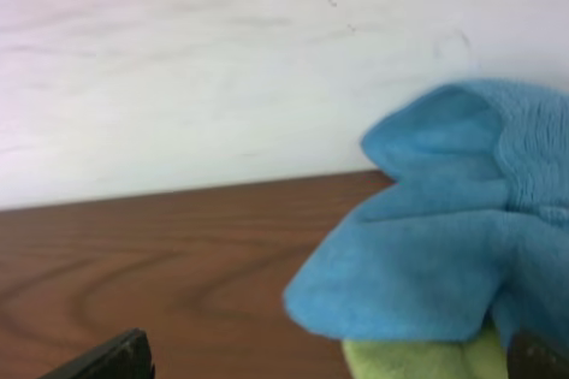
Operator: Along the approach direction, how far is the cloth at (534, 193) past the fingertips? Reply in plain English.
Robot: 15.1 cm or so.
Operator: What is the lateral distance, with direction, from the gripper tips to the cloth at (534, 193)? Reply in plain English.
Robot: Around 12.8 cm to the right.
